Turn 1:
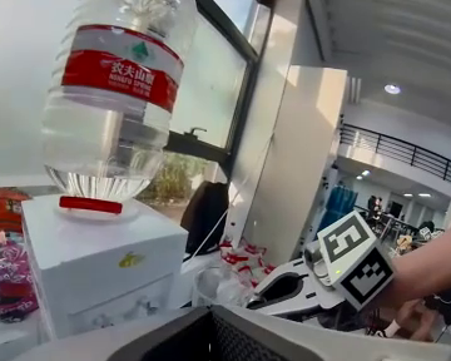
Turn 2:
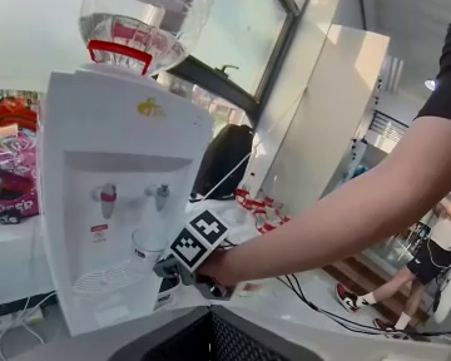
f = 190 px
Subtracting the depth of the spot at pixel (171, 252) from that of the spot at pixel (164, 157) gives 4.8 cm.
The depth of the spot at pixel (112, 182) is 30.6 cm.
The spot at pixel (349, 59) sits 108.3 cm from the camera.
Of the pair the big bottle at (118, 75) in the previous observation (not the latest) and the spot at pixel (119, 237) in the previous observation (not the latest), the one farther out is the spot at pixel (119, 237) in the previous observation (not the latest).
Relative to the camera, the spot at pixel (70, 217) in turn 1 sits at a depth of 27.6 cm.
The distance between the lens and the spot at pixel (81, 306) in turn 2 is 30.5 cm.
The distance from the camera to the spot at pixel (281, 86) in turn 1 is 139.9 cm.
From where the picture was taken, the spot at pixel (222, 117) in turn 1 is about 140.9 cm away.
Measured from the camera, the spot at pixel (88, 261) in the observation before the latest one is 21.5 cm away.
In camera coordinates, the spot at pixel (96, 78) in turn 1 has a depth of 22.6 cm.
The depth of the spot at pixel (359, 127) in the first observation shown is 619.4 cm.
